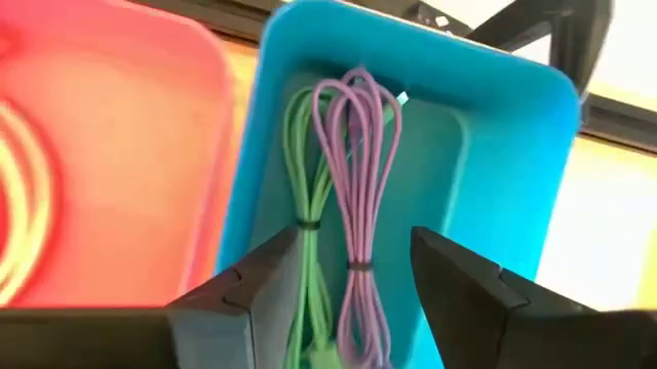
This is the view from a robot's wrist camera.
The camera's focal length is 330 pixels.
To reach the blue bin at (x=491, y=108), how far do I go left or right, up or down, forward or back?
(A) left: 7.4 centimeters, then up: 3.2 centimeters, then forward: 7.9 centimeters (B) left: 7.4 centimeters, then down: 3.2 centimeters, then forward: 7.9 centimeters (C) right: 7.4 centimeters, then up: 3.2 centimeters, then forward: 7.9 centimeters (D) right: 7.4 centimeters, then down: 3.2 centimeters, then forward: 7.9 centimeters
(C) right: 7.4 centimeters, then up: 3.2 centimeters, then forward: 7.9 centimeters

